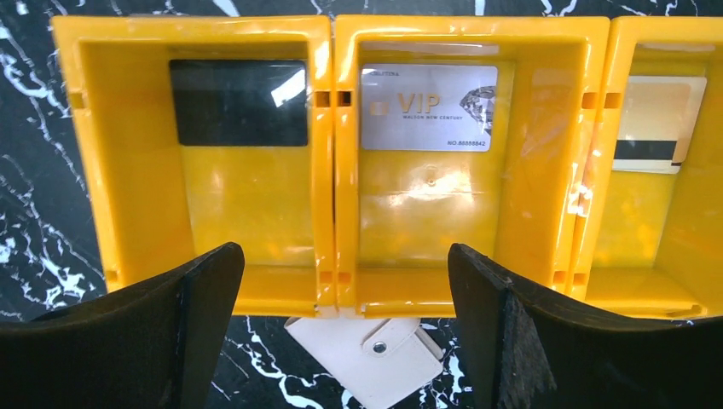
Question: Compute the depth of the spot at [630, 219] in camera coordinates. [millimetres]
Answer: 261 mm

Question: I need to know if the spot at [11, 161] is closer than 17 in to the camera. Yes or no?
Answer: yes

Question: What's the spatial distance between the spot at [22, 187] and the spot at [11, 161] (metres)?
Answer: 0.018 m

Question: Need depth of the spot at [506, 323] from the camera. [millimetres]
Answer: 91 mm

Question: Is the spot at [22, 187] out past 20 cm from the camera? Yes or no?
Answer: yes

